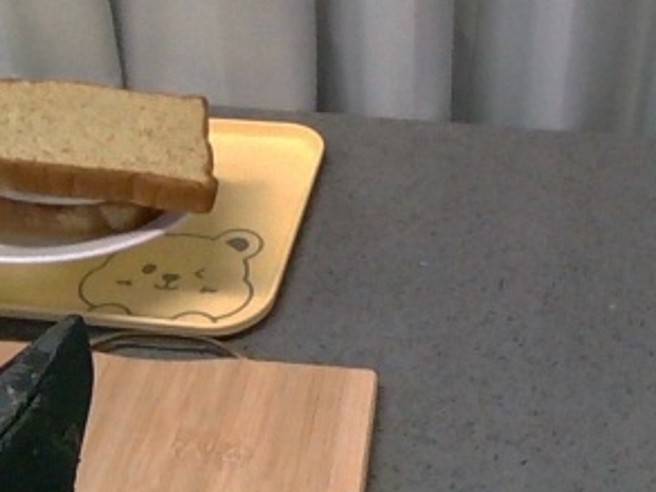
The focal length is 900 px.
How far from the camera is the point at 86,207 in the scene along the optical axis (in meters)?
0.489

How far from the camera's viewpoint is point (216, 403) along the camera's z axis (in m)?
0.453

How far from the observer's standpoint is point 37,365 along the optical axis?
0.295 ft

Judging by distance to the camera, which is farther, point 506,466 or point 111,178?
point 111,178

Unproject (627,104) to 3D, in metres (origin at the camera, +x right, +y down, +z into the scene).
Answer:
(0.248, -0.116, 0.721)

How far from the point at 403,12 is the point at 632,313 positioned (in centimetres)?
28.8

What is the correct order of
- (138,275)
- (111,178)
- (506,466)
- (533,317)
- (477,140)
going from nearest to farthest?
1. (506,466)
2. (111,178)
3. (533,317)
4. (138,275)
5. (477,140)

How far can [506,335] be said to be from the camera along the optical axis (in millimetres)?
506

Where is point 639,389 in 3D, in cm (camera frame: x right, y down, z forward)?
(16.2, 7.5, 47.1)

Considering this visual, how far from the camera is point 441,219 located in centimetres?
59.7

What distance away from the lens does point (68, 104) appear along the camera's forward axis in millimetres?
516

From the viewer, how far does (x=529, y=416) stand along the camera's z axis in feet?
1.502

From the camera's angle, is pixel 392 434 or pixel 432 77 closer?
pixel 392 434

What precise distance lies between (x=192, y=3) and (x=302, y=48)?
9.2cm

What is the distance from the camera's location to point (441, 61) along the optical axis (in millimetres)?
697

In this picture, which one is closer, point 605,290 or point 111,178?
point 111,178

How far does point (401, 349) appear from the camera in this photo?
19.72 inches

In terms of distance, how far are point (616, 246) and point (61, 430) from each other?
0.517m

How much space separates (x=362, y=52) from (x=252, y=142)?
0.116 meters

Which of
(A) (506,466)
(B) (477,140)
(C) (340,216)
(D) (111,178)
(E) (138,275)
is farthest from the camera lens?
(B) (477,140)

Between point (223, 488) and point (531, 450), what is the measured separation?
0.147m

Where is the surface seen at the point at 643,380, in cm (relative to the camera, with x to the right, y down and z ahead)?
(16.6, 7.1, 47.5)
